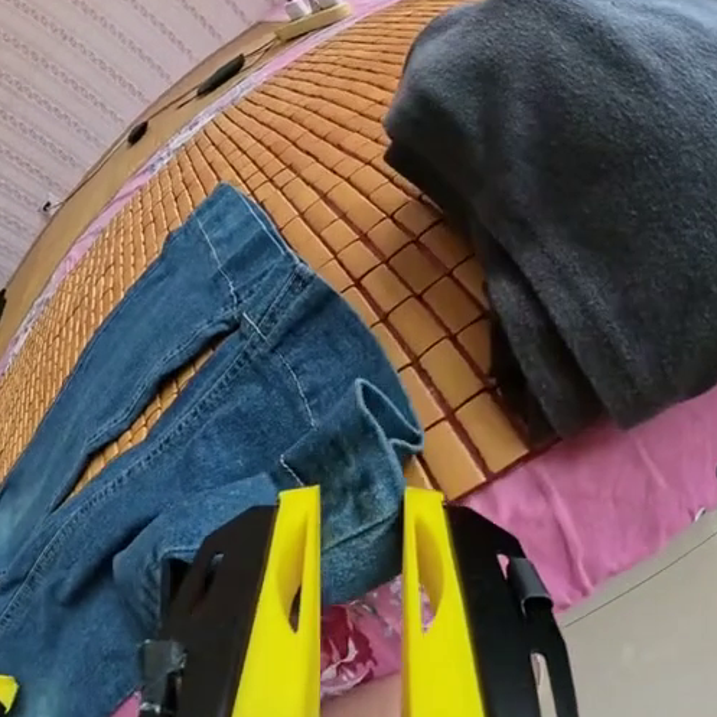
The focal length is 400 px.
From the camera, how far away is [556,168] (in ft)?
0.489

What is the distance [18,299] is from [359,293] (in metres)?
1.439

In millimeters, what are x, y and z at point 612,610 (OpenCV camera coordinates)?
(397, 350, 458)

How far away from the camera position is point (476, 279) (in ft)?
0.745

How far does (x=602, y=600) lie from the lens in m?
0.475

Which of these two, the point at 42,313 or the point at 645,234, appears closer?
the point at 645,234

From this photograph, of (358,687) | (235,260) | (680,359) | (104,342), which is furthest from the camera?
(104,342)

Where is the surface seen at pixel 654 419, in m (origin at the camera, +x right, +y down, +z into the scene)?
(0.130, 0.017, 0.151)

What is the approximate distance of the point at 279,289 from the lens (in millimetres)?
282

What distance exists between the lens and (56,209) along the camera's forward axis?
1.472 m

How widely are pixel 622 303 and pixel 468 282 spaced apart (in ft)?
0.340

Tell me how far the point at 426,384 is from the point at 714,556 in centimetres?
61.2

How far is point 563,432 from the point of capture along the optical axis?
0.503 feet

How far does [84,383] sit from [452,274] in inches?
17.08

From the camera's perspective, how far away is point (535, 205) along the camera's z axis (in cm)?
15.8

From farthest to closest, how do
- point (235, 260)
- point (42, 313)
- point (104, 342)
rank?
point (42, 313)
point (104, 342)
point (235, 260)

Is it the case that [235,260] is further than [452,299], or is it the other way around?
[235,260]

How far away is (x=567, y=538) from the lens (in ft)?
0.509

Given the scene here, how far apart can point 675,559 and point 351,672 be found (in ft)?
1.916

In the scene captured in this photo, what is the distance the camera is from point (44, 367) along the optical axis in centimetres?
58.9

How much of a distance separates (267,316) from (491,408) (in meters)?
0.161

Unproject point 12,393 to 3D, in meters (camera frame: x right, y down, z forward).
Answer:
(-0.719, 0.012, 0.678)

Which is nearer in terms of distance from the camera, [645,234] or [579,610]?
[645,234]
